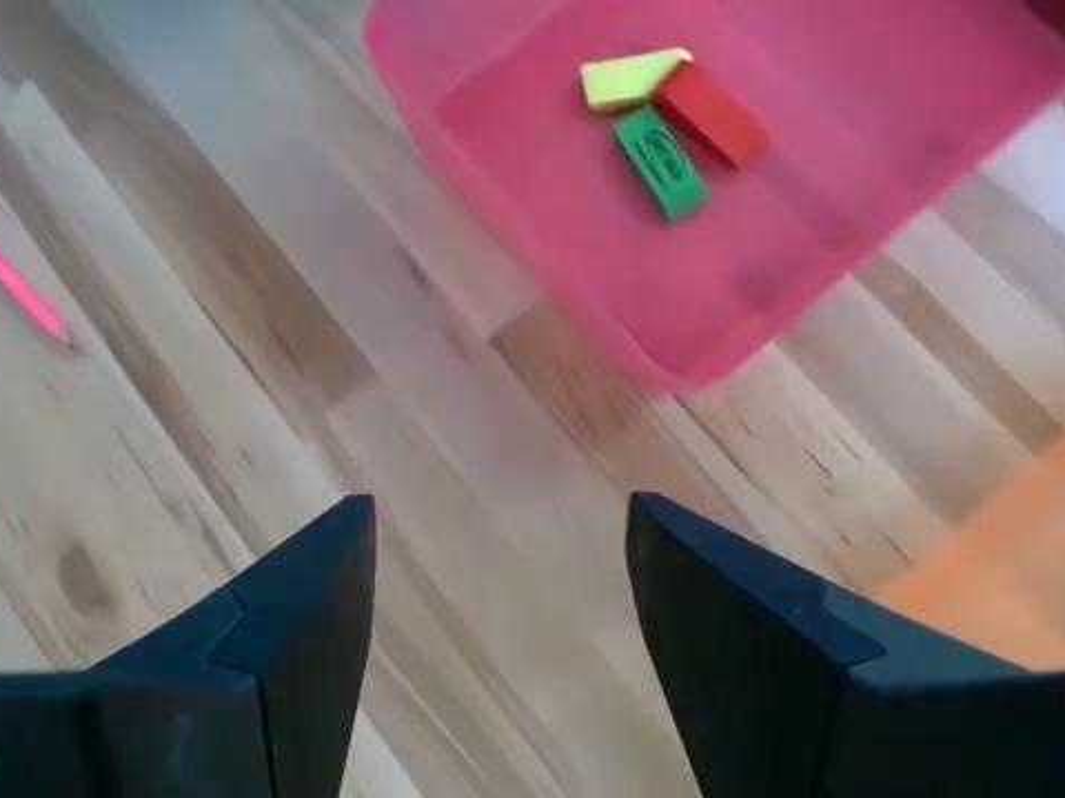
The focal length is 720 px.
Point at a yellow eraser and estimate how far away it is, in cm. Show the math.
Position in the image: (633, 83)
Endpoints: (582, 90), (672, 74)
Apparent span = √((672 − 582)² + (90 − 74)²) = 91 px
Physical span ≈ 3.9 cm
Distance = focal length × physical span / apparent span = 720 × 3.9 / 91 = 30.9 cm
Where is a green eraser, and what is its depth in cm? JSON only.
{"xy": [662, 165], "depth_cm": 30.4}
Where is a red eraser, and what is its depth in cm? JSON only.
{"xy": [711, 111], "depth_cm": 30.2}
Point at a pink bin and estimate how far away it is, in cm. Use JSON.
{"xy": [873, 202], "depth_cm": 30.0}
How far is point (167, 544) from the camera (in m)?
0.30
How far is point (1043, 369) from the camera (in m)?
0.28
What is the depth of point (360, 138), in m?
0.33
